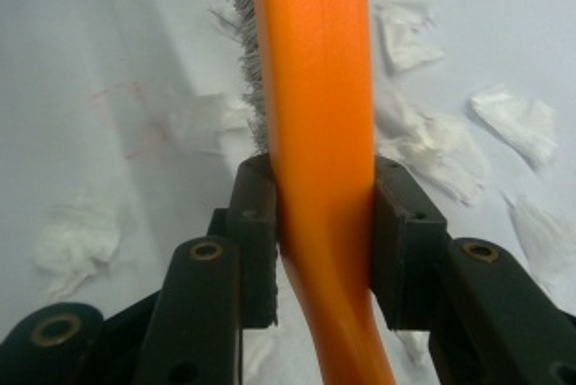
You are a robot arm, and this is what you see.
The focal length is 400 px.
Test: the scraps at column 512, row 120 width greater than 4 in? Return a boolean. false
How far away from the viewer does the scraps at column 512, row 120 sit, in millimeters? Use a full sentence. In this image, the depth of the scraps at column 512, row 120 is roughly 242 mm.
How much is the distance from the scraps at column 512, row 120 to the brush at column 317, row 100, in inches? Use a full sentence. In the real scene, the scraps at column 512, row 120 and the brush at column 317, row 100 are separated by 8.1 in, point to point.
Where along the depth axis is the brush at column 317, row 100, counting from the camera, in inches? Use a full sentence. The brush at column 317, row 100 is at a depth of 3.3 in.
